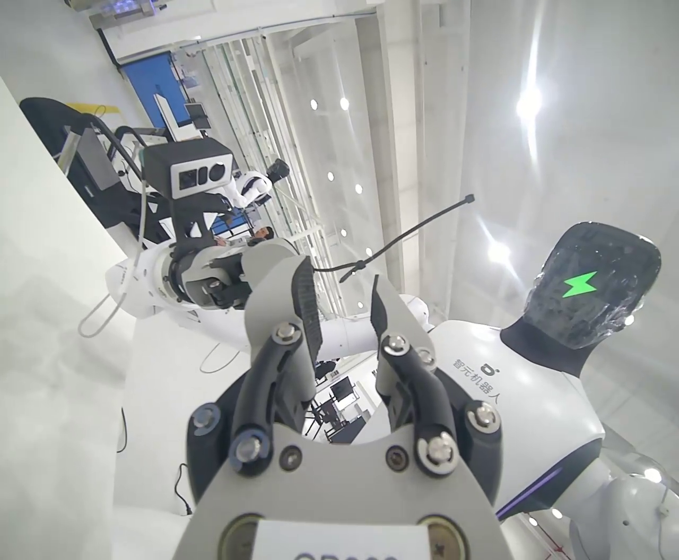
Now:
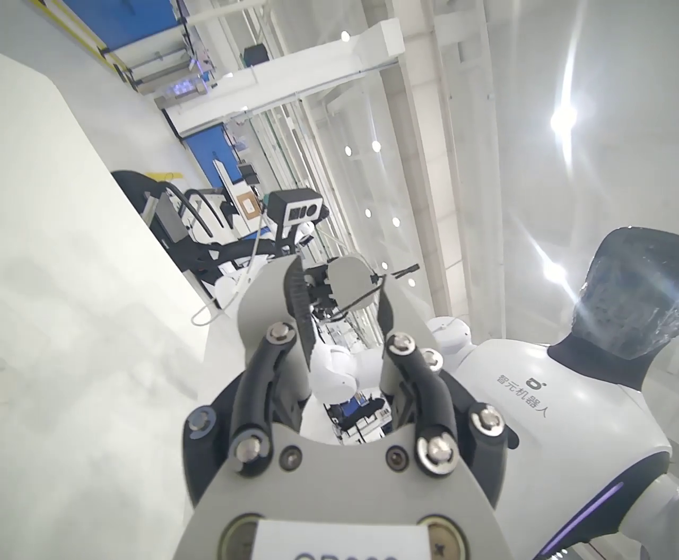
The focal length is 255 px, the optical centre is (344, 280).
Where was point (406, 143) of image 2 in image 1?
[376, 106]
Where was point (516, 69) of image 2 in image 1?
[494, 44]
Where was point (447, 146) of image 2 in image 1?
[416, 115]
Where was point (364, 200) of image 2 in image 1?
[328, 162]
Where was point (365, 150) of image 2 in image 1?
[333, 106]
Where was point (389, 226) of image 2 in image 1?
[351, 192]
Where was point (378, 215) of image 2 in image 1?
[341, 180]
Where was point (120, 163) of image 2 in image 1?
[37, 89]
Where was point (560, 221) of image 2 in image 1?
[511, 205]
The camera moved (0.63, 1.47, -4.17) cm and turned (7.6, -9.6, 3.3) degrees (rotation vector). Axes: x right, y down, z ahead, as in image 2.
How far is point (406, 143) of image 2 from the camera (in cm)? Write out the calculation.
Same point in image 1: (376, 106)
Lens distortion: small
Without the rotation = (376, 106) rotated by (-7.6, 9.6, -3.3) degrees = (408, 145)
Parallax in x = 408 - 406 = 2 px, too small to triangulate
Depth by eye ≈ 456.9 cm
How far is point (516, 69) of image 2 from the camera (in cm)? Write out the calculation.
Same point in image 1: (494, 44)
Lens distortion: too large to triangulate
Depth by eye ≈ 283.3 cm
